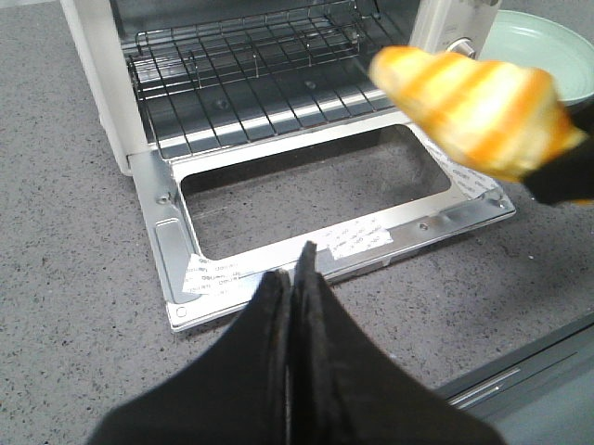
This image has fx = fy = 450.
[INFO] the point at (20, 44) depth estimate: 550mm.
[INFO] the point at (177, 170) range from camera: 378mm.
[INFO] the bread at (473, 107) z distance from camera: 262mm.
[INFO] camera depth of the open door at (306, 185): 426mm.
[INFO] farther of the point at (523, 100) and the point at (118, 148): The point at (118, 148).
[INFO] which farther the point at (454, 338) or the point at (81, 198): The point at (81, 198).
